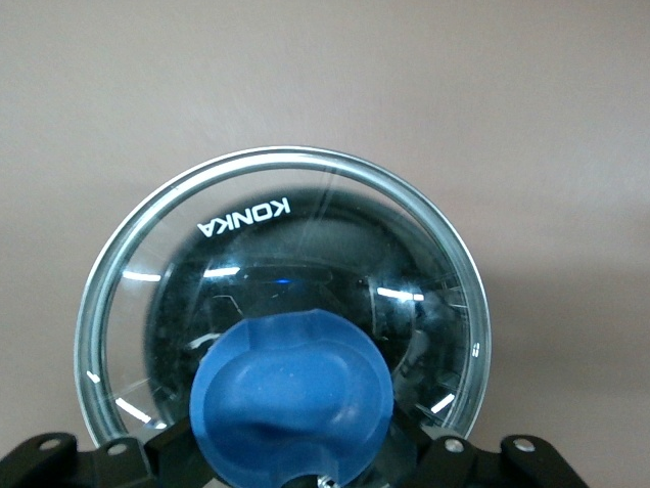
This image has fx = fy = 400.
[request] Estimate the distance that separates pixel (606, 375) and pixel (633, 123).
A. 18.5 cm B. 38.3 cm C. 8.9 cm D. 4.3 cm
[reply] A
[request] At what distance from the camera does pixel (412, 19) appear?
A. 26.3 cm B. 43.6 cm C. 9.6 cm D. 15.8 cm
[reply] A
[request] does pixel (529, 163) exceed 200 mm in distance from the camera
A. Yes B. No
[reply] A
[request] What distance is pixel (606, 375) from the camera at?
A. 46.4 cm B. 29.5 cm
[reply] B
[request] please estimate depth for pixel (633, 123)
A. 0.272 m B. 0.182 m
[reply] A
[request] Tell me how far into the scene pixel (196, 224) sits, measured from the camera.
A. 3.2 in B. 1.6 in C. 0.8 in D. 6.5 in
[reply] D
